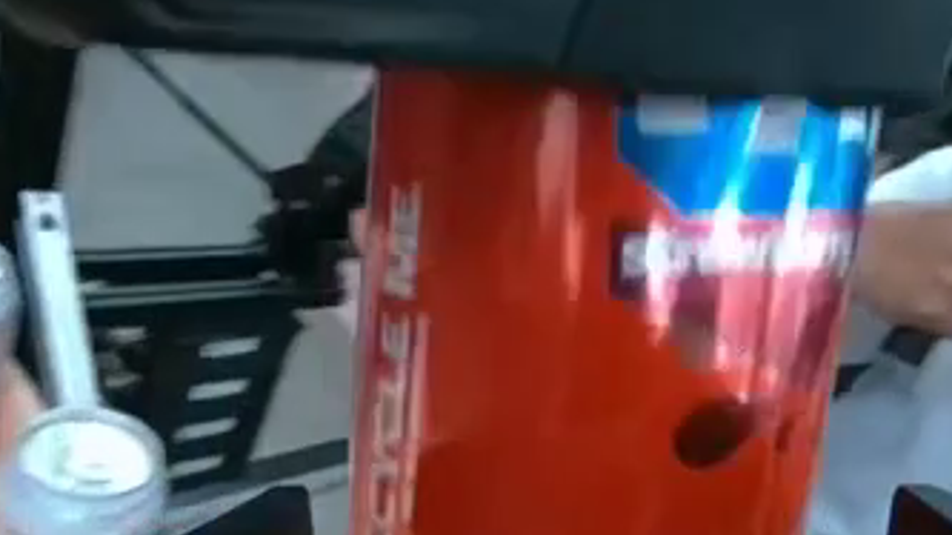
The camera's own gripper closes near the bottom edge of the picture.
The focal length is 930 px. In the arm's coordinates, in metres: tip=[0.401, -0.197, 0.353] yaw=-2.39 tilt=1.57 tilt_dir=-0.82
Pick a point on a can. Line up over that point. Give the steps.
Can: at (593, 359)
Where the gripper would land: (602, 527)
Offset right in the picture ≈ -0.010 m
Offset up in the picture ≈ 0.000 m
Picture right, in the arm's axes = (cos(yaw), sin(yaw)) = (cos(-2.39), sin(-2.39)) = (-0.731, -0.683)
Picture up, in the arm's axes = (-sin(yaw), cos(yaw)) = (0.683, -0.731)
Move = offset right * picture right + offset up * picture up = -0.010 * (-0.731, -0.683) + 0.000 * (0.683, -0.731) = (0.007, 0.007) m
Target = tip + move = (0.401, -0.197) + (0.007, 0.007) = (0.408, -0.190) m
Length of the move = sqrt(0.007^2 + 0.007^2) = 0.010 m
Already lined up (within 0.02 m)? 0.010 < 0.02, so yes
